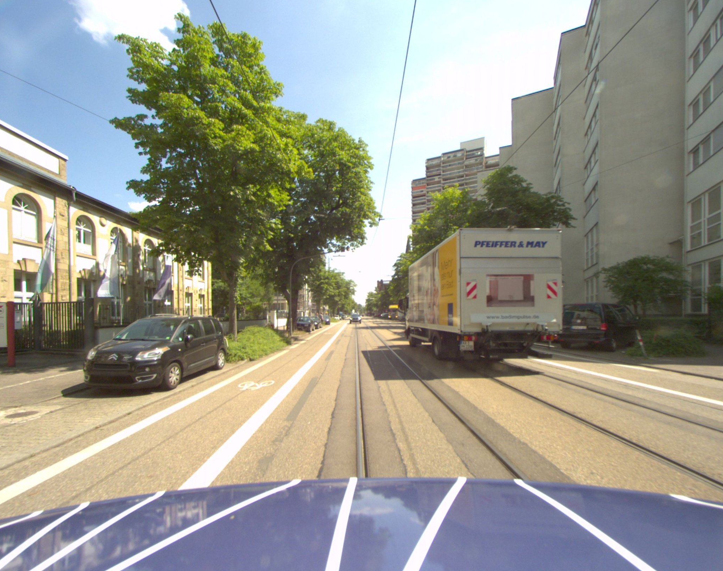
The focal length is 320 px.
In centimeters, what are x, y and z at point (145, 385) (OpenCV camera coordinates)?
(-434, 200, 614)

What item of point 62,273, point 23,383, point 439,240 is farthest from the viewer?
point 439,240

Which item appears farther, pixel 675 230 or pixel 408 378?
pixel 675 230

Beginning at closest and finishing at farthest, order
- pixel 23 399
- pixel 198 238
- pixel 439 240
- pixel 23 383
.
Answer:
pixel 23 399 < pixel 23 383 < pixel 198 238 < pixel 439 240

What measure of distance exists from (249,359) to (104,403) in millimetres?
5444

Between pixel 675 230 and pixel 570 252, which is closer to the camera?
pixel 570 252

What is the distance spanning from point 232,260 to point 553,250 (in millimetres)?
10730

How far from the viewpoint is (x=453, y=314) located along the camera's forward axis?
327 inches

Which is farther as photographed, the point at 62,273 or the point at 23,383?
the point at 62,273

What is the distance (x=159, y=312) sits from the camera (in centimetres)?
2379

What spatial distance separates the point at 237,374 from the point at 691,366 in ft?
44.2

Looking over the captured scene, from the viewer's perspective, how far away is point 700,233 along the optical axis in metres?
18.9

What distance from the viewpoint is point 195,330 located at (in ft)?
26.9

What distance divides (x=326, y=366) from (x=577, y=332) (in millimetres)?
6805

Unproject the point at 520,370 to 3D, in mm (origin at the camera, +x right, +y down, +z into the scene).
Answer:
(3341, 1808, 6717)

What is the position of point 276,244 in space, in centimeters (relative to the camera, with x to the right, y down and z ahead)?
(-621, -285, 2343)

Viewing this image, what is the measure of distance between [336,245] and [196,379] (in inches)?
985

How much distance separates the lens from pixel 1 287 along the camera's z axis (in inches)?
518

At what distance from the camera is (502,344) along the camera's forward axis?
23.5 feet

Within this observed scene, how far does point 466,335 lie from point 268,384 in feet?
16.1

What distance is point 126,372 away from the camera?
6066 mm

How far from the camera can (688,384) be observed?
7.48 meters

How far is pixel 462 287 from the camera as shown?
771 centimetres
